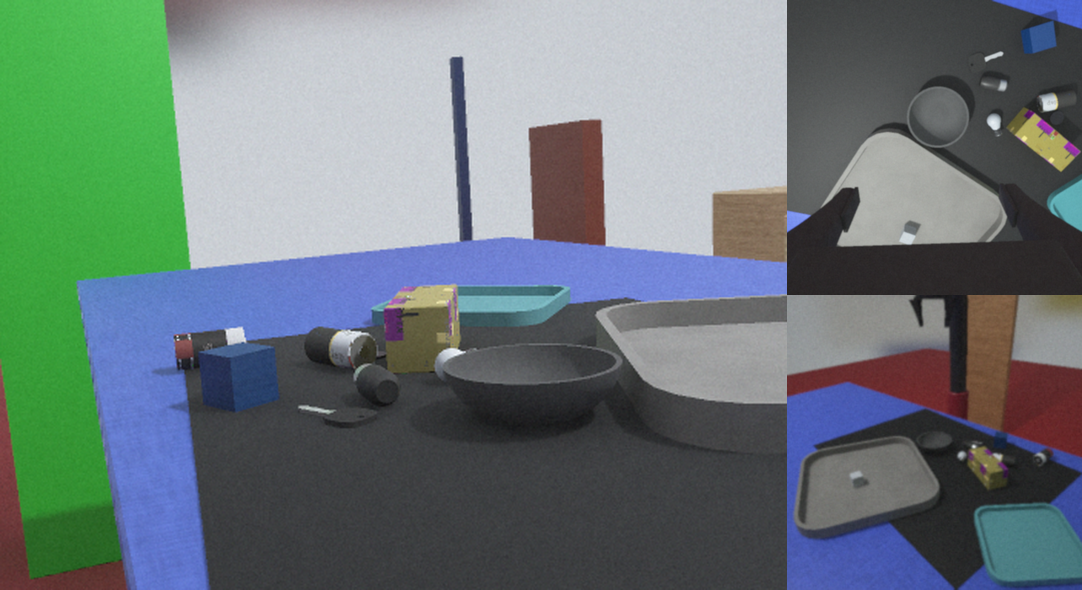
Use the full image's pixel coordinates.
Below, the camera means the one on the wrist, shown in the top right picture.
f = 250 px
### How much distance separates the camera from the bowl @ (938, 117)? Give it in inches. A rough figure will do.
16 inches

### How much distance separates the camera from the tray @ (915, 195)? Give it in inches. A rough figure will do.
18 inches

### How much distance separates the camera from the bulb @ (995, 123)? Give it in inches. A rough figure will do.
15 inches

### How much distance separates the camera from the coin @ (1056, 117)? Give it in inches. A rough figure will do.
16 inches

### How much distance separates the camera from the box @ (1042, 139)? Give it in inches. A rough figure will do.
15 inches

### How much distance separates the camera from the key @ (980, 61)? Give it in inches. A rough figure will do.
15 inches

